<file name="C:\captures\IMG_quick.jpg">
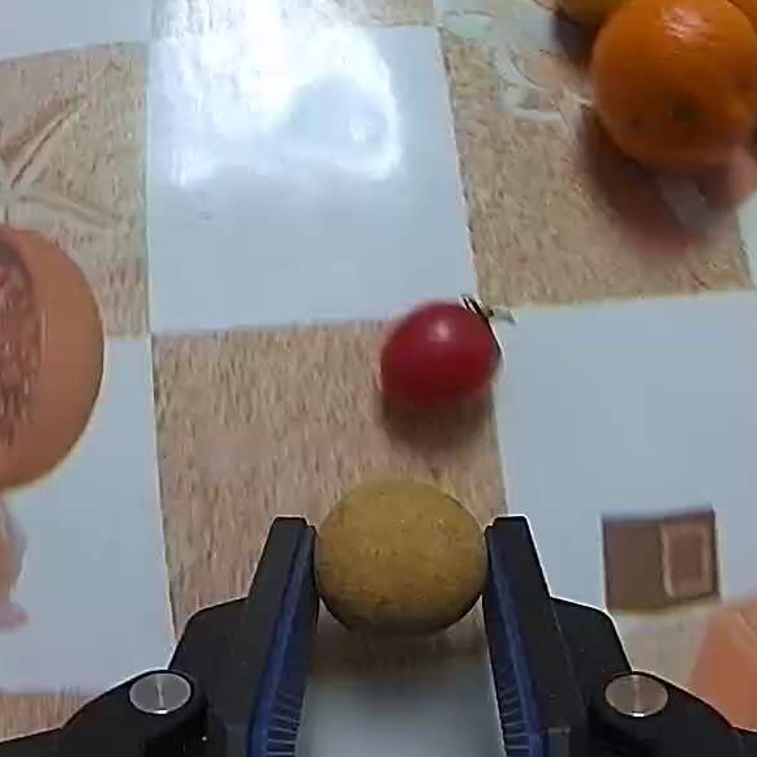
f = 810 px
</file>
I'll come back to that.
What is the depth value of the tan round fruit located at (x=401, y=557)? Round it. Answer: 0.11m
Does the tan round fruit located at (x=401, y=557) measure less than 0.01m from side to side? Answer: No
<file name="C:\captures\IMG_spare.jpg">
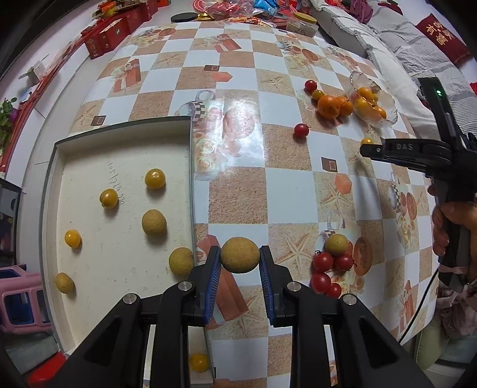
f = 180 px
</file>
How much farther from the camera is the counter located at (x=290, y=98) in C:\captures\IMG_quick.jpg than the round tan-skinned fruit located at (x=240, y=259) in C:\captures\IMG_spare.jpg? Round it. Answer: 0.06m
